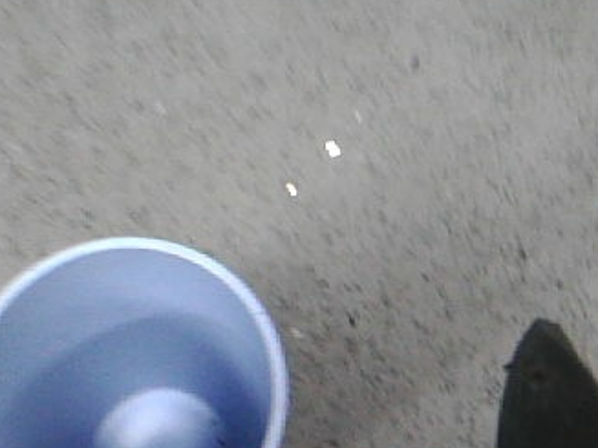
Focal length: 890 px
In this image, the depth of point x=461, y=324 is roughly 324 millimetres.
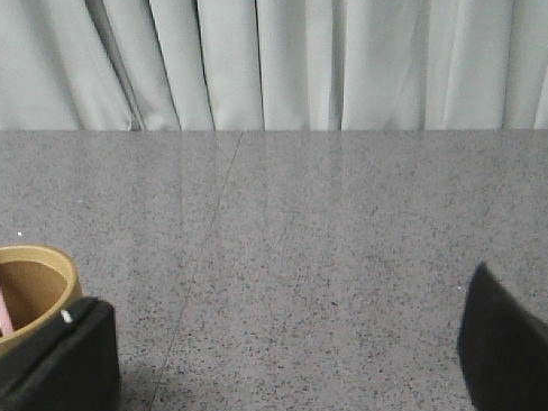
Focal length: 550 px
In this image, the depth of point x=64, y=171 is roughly 685 millimetres.
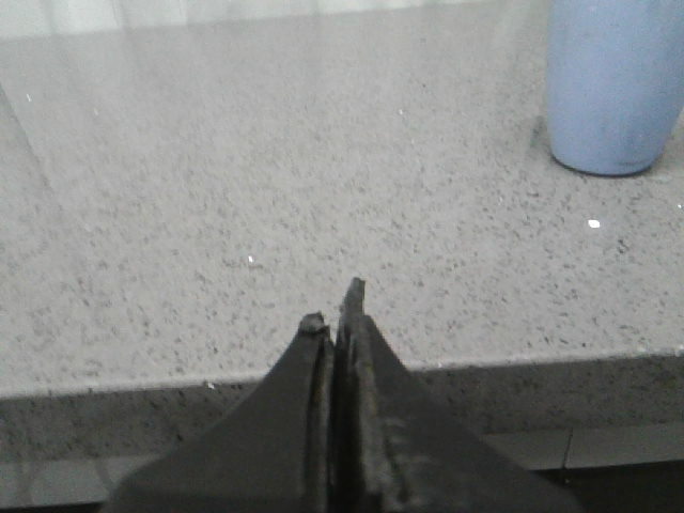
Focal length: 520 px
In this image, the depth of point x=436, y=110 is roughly 386 millimetres.
